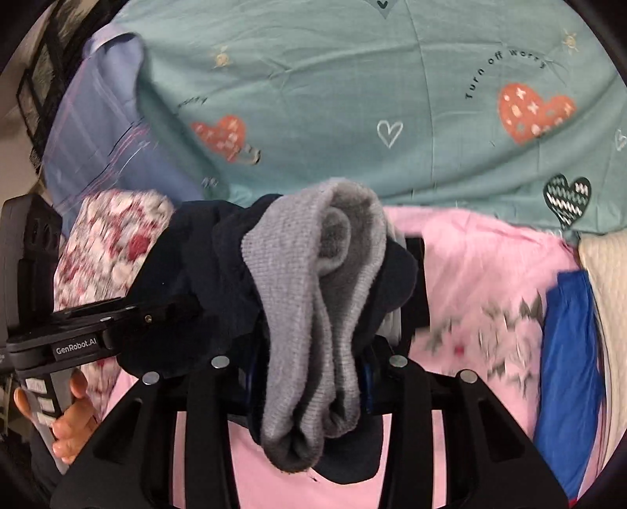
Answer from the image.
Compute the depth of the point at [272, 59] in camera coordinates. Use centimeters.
28.4 cm from the camera.
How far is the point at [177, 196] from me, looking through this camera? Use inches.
It's about 21.5 in away.
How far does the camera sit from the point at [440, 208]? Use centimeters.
Its depth is about 39.3 cm.
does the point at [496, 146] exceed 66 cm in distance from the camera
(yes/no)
No.
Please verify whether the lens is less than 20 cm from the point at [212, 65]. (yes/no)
No.
